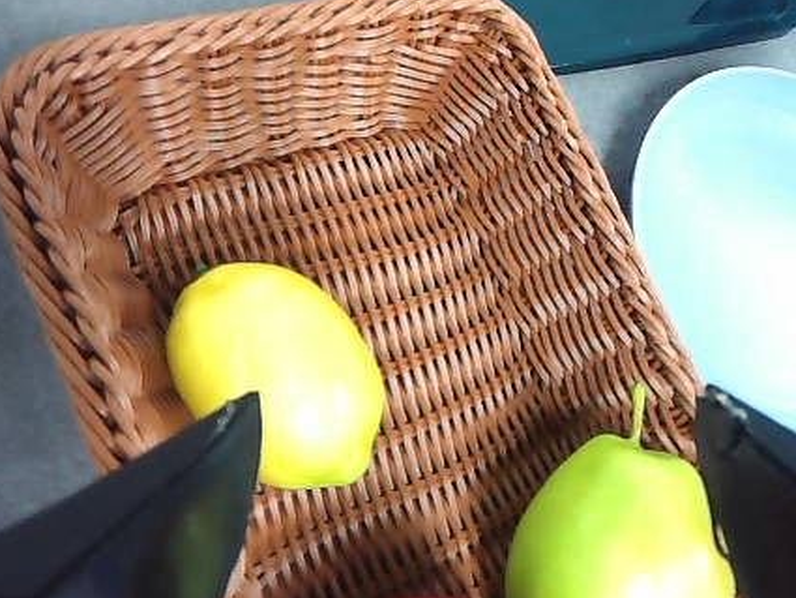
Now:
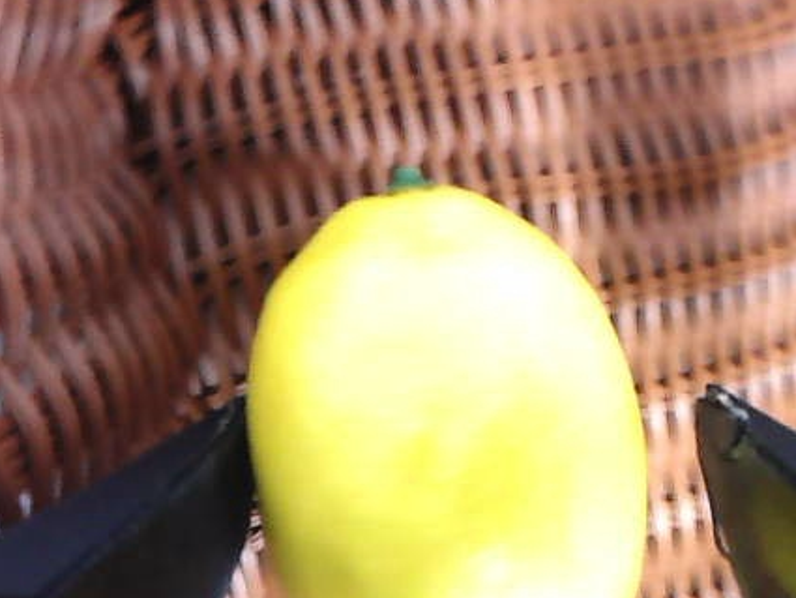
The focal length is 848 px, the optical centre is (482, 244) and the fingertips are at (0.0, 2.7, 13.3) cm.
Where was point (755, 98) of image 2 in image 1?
[430, 214]
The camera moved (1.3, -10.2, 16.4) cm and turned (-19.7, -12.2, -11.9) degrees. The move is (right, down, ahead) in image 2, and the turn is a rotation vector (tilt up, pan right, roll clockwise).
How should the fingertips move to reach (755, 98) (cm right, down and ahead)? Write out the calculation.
Match in image 1: (430, 214)
Lens distortion: small
With the camera's turn undone = (430, 214) rotated by (19.7, 12.2, 11.9) degrees = (656, -86)
Shift in y = -86 - 98 = -184 px
Pixels from centre = -86 - 244 = -330 px
Depth = (focal length × move down - pixels from centre × move ahead) / shift = (848 × (-10.2) - (-330) × 16.4) / (-184) = (-8649.6 - (-5412)) / (-184) = -3237.6 / (-184) = 17.6 cm
Right of the camera = (x - centre x) × depth / focal length = (755 - 482) × 17.6 / 848 = 5.7 cm
Down from the camera = (y - centre y) × depth / focal length = (98 - 244) × 17.6 / 848 = -3.0 cm
From the fingertips = (right, down, depth) - fingertips = (5.7, -3.0, 17.6) - (0.0, 2.7, 13.3) = (5.7, -5.7, 4.3) cm
If I closed now, would that point be between the fingertips? no
